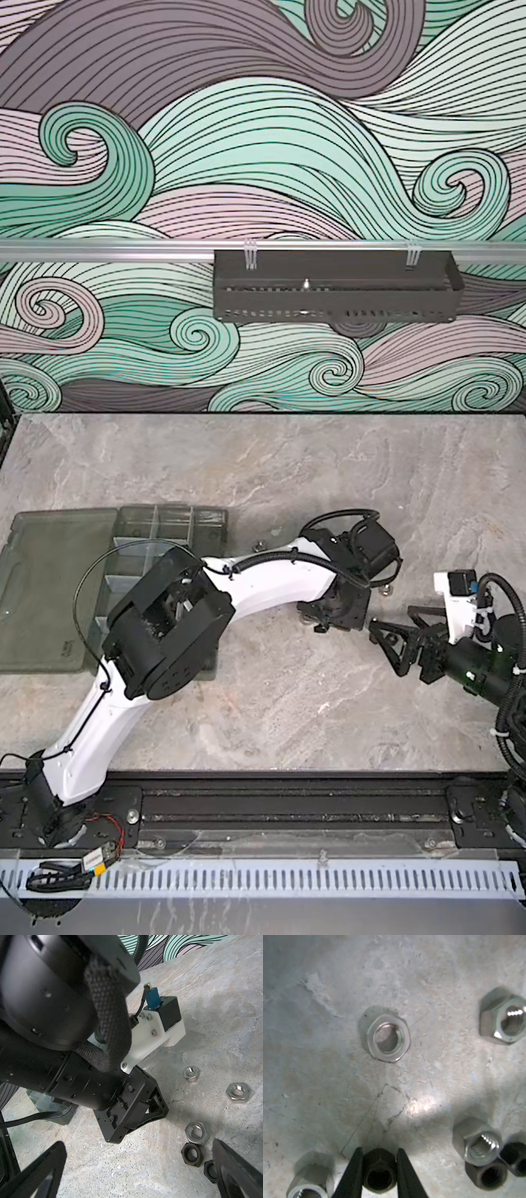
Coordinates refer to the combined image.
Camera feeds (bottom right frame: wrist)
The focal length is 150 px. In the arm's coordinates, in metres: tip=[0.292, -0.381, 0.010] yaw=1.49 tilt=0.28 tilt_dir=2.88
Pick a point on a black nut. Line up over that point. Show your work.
Black nut: at (379, 1172)
Where the gripper would land: (376, 1155)
Error right in the image ~ 0.002 m
Error up in the image ~ -0.007 m
Image right, in the arm's axes = (cos(yaw), sin(yaw)) = (cos(1.49), sin(1.49)) = (0.081, 0.997)
Image up, in the arm's axes = (-sin(yaw), cos(yaw)) = (-0.997, 0.081)
Move = error right * image right + error up * image up = 0.002 * (0.081, 0.997) + (-0.007) * (-0.997, 0.081) = (0.007, 0.001) m
New position = tip + move = (0.292, -0.381) + (0.007, 0.001) = (0.299, -0.380) m
Length of the move = sqrt(0.007**2 + 0.001**2) = 0.007 m
Lined up already (within 0.02 m)? 0.007 < 0.02, so yes
